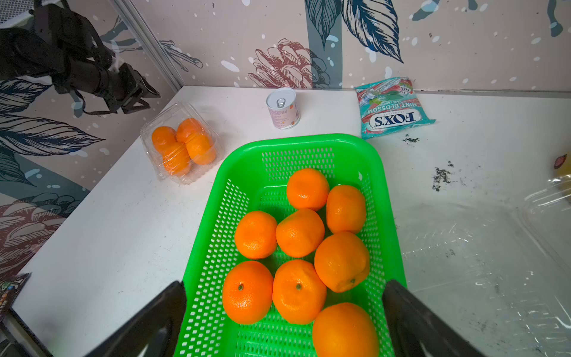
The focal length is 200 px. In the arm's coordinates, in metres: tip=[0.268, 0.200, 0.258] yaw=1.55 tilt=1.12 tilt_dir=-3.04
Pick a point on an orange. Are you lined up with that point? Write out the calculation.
Orange: at (343, 335)
Going straight down, the gripper lands at: (322, 318)
Gap right in the image ≈ 0.023 m
Gap up in the image ≈ -0.016 m
Image right, in the arm's axes = (cos(yaw), sin(yaw)) = (cos(1.55), sin(1.55)) = (0.021, 1.000)
Image up, in the arm's axes = (-sin(yaw), cos(yaw)) = (-1.000, 0.021)
Move = gap right × image right + gap up × image up = 0.023 × (0.021, 1.000) + (-0.016) × (-1.000, 0.021) = (0.016, 0.023) m
Goal = tip + move = (0.268, 0.200) + (0.016, 0.023) = (0.284, 0.223) m
Length of the move = √(0.016² + 0.023²) = 0.028 m
Lined up (within 0.02 m)? 0.028 ≥ 0.02, so no
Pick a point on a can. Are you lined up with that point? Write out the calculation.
Can: at (280, 101)
Going straight down, the gripper lands at: (322, 318)
Gap right in the image ≈ -0.057 m
Gap up in the image ≈ 0.405 m
Image right, in the arm's axes = (cos(yaw), sin(yaw)) = (cos(1.55), sin(1.55)) = (0.021, 1.000)
Image up, in the arm's axes = (-sin(yaw), cos(yaw)) = (-1.000, 0.021)
Move = gap right × image right + gap up × image up = -0.057 × (0.021, 1.000) + 0.405 × (-1.000, 0.021) = (-0.406, -0.048) m
Goal = tip + move = (0.268, 0.200) + (-0.406, -0.048) = (-0.138, 0.152) m
Length of the move = √((-0.406)² + (-0.048)²) = 0.409 m
Lined up (within 0.02 m)? 0.409 ≥ 0.02, so no
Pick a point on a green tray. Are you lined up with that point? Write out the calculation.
Green tray: at (256, 170)
Going straight down, the gripper lands at: (322, 318)
Gap right in the image ≈ -0.103 m
Gap up in the image ≈ 0.223 m
Image right, in the arm's axes = (cos(yaw), sin(yaw)) = (cos(1.55), sin(1.55)) = (0.021, 1.000)
Image up, in the arm's axes = (-sin(yaw), cos(yaw)) = (-1.000, 0.021)
Move = gap right × image right + gap up × image up = -0.103 × (0.021, 1.000) + 0.223 × (-1.000, 0.021) = (-0.225, -0.098) m
Goal = tip + move = (0.268, 0.200) + (-0.225, -0.098) = (0.043, 0.102) m
Length of the move = √((-0.225)² + (-0.098)²) = 0.245 m
Lined up (within 0.02 m)? 0.245 ≥ 0.02, so no
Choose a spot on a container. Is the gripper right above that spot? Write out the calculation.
Container: at (197, 154)
Going straight down, the gripper lands at: (322, 318)
Gap right in the image ≈ -0.253 m
Gap up in the image ≈ 0.291 m
Image right, in the arm's axes = (cos(yaw), sin(yaw)) = (cos(1.55), sin(1.55)) = (0.021, 1.000)
Image up, in the arm's axes = (-sin(yaw), cos(yaw)) = (-1.000, 0.021)
Move = gap right × image right + gap up × image up = -0.253 × (0.021, 1.000) + 0.291 × (-1.000, 0.021) = (-0.296, -0.247) m
Goal = tip + move = (0.268, 0.200) + (-0.296, -0.247) = (-0.028, -0.047) m
Length of the move = √((-0.296)² + (-0.247)²) = 0.386 m
Lined up (within 0.02 m)? 0.386 ≥ 0.02, so no
